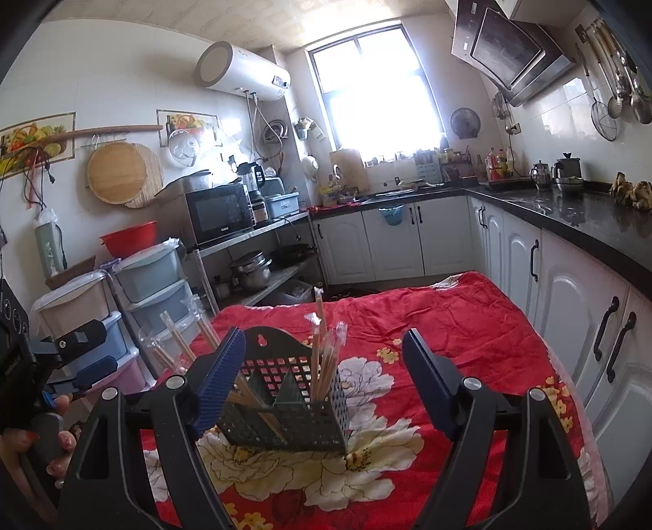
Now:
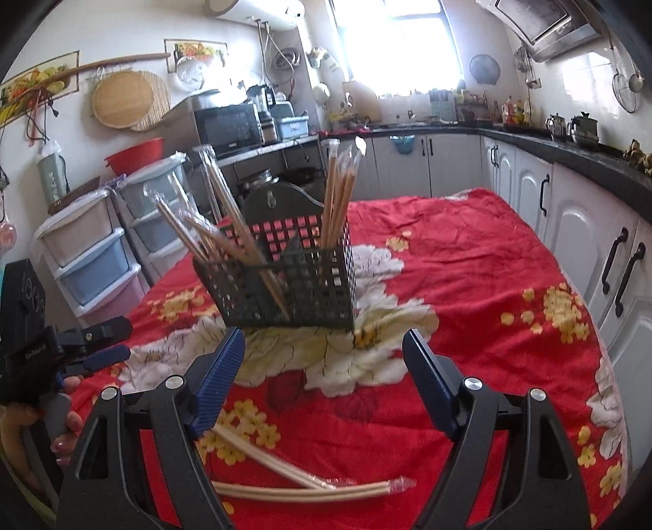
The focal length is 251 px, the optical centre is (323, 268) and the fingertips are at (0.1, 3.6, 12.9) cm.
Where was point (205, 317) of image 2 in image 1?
[209, 433]
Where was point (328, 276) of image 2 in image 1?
[319, 418]
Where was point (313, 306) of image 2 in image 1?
[308, 436]
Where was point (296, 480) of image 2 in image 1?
out of view
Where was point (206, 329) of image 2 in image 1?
[211, 445]
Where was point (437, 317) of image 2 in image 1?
[422, 439]
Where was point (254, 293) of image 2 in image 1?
[254, 425]
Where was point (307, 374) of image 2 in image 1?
[306, 493]
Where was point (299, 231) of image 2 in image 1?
[291, 368]
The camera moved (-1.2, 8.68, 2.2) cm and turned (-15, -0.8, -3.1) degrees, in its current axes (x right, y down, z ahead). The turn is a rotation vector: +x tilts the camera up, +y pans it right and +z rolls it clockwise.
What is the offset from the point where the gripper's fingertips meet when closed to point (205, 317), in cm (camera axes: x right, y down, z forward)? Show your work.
Same point in image 1: (209, 433)
Lens distortion: too large to triangulate
Estimated depth ≈ 31.6 cm
Right of the camera ≈ -16.4 cm
Down from the camera ≈ 6.8 cm
Offset = (right, down, depth) - fingertips = (-16.4, 6.8, 31.6) - (0.1, 3.6, 12.9) = (-16.5, 3.2, 18.7) cm
Between the fingers? no
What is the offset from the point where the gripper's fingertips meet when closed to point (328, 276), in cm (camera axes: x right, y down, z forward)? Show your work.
Same point in image 1: (319, 418)
Lens distortion: too large to triangulate
Estimated depth ≈ 24.2 cm
Right of the camera = (x - centre x) * depth / focal length = (328 - 323) * 24.2 / 251 = 0.5 cm
Down from the camera = (y - centre y) * depth / focal length = (276 - 268) * 24.2 / 251 = 0.8 cm
Offset = (right, down, depth) - fingertips = (0.5, 0.8, 24.2) - (0.1, 3.6, 12.9) = (0.4, -2.8, 11.3) cm
Between the fingers? no
